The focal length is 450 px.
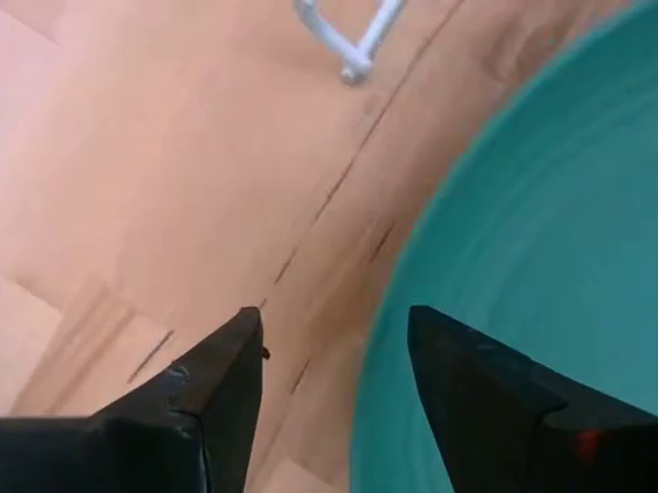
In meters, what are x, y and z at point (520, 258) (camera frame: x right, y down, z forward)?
(0.056, 0.003, 0.136)

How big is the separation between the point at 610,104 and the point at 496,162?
0.115ft

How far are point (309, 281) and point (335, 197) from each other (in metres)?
0.027

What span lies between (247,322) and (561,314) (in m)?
0.098

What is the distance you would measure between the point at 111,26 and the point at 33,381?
11.5 centimetres

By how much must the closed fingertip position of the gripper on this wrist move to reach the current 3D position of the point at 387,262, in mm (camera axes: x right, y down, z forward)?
(16, -15, 27)

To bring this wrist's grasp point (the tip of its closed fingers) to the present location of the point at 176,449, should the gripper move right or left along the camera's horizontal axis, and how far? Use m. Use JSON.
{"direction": "left", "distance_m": 0.019}

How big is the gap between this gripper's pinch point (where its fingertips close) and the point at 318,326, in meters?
0.029

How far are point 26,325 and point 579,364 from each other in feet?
0.568

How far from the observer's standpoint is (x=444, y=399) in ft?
0.283

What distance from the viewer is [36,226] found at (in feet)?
0.436

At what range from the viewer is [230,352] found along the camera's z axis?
0.077 meters

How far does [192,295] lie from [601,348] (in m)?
0.125

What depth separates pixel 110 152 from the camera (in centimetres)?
13.2

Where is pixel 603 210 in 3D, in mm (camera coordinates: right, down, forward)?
(80, -11, 135)

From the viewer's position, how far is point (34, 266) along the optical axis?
0.134 metres

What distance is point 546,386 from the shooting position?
67 millimetres

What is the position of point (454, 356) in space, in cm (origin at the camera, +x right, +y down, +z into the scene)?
(2.2, 2.0, 8.1)

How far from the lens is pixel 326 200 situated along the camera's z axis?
0.444 feet

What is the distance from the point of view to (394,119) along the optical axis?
0.134 meters

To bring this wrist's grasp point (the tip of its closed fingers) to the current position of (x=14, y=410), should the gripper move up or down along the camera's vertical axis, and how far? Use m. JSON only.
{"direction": "down", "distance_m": 0.034}

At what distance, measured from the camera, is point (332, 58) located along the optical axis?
13.2 centimetres
